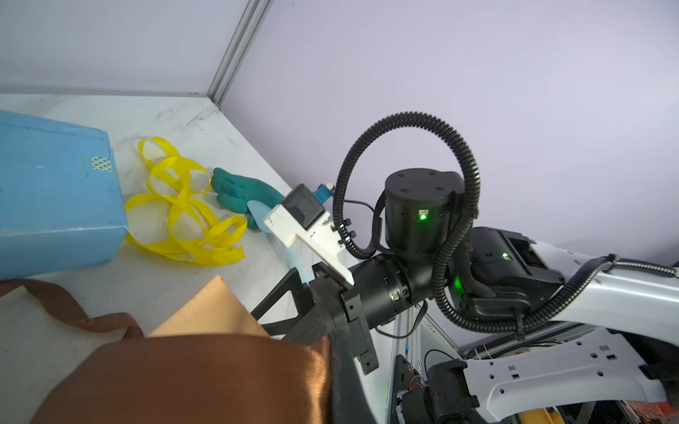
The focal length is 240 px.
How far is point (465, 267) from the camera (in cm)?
21.2
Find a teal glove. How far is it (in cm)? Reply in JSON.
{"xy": [237, 189], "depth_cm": 46.3}
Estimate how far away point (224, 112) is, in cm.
68.5
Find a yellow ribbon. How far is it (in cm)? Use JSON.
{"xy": [215, 257], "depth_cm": 36.0}
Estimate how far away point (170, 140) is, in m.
0.448
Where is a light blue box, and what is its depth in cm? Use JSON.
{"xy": [62, 208], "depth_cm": 21.4}
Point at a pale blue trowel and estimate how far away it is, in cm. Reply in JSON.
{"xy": [258, 208], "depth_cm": 48.2}
